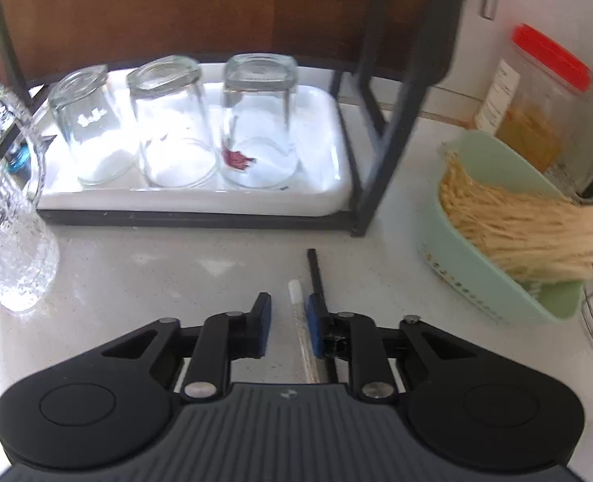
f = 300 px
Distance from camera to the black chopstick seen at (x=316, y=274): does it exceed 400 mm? No.
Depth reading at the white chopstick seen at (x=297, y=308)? Approximately 179 mm.
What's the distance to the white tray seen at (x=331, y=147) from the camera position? Approximately 229 mm.
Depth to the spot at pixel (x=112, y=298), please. Approximately 167 mm.
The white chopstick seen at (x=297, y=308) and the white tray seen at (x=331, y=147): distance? Approximately 127 mm.
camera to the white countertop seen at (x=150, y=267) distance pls Approximately 182 mm.
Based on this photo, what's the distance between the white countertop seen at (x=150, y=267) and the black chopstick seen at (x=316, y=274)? Approximately 108 mm.
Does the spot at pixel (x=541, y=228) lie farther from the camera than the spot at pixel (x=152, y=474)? Yes.
